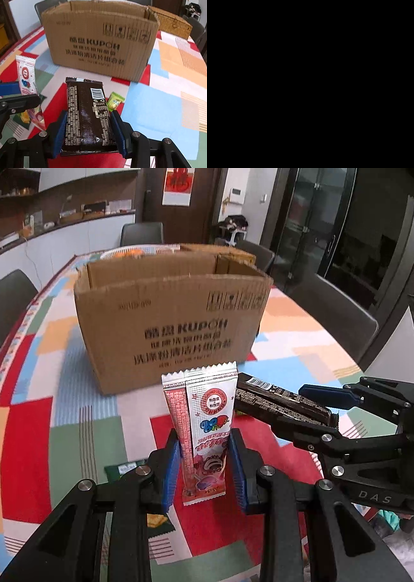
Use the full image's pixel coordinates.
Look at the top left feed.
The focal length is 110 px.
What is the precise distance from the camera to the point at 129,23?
157mm

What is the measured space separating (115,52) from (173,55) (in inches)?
11.25

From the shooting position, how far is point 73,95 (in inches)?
5.34

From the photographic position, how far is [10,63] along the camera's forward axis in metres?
0.295

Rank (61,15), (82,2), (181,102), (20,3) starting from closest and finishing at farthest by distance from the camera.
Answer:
(61,15), (181,102), (82,2), (20,3)

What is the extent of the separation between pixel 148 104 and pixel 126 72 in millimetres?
88

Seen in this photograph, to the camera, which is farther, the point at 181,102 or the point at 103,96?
the point at 181,102

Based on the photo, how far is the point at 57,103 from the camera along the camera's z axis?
0.224 metres

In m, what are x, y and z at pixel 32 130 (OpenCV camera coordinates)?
(-0.139, 0.097, 0.179)

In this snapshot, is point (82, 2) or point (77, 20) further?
point (82, 2)

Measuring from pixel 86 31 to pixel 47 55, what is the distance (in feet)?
0.657

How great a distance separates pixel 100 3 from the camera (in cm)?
25.4

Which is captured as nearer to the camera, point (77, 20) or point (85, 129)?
point (85, 129)

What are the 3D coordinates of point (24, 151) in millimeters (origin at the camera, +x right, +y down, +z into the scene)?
(-56, 51, 55)

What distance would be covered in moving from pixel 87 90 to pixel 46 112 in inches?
4.87

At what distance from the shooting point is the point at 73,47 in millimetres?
225

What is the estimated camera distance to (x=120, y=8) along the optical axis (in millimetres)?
254

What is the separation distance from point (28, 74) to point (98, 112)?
3.53 inches

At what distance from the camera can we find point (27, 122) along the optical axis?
18.1 cm

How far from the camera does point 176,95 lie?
24.9 cm

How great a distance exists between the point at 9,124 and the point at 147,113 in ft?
1.017

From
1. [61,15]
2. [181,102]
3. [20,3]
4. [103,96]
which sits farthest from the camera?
[20,3]

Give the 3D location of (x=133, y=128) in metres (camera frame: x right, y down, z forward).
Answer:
(0.061, 0.084, 0.199)
